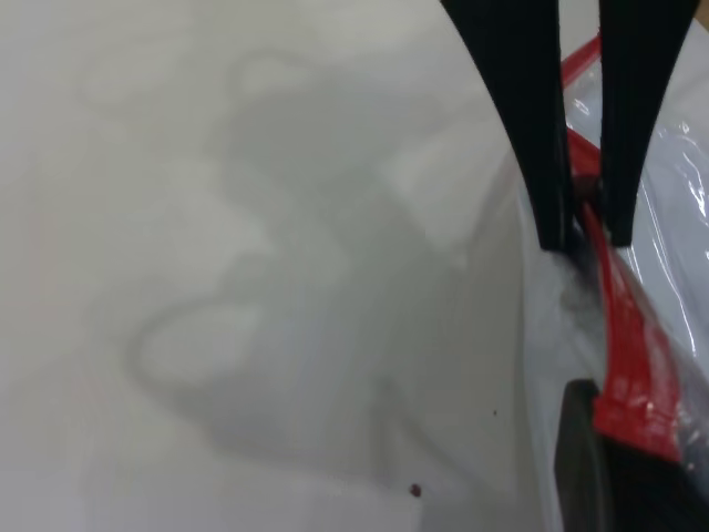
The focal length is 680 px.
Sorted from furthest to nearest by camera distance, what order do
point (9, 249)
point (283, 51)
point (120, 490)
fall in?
point (283, 51)
point (9, 249)
point (120, 490)

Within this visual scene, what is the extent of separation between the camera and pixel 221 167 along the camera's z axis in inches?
12.97

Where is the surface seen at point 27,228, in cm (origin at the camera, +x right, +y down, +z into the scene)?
(-14.6, -2.0, 29.9)

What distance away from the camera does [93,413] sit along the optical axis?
25.2 cm

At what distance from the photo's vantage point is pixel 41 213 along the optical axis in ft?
1.00

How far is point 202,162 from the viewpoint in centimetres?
33.1

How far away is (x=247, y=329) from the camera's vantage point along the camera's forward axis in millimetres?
278

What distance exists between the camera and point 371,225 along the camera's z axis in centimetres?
31.5

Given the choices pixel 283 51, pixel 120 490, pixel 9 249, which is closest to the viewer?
pixel 120 490

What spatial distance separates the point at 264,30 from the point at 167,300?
0.19 meters

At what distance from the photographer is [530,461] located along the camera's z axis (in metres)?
0.25

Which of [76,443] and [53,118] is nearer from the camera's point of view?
[76,443]

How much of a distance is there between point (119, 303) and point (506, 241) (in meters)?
0.17

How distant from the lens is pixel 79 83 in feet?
1.17

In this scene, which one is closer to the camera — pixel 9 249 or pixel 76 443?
pixel 76 443

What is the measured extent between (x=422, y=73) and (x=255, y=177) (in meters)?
0.12

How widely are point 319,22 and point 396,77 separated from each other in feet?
0.21

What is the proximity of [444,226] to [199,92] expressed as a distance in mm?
150

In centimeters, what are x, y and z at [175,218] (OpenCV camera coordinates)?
(-8.5, -2.5, 30.9)

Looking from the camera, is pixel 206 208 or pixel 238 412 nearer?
pixel 238 412

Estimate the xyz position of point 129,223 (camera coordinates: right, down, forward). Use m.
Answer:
(-0.104, -0.023, 0.305)

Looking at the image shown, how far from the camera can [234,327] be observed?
0.912 feet

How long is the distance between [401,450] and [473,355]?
0.05m
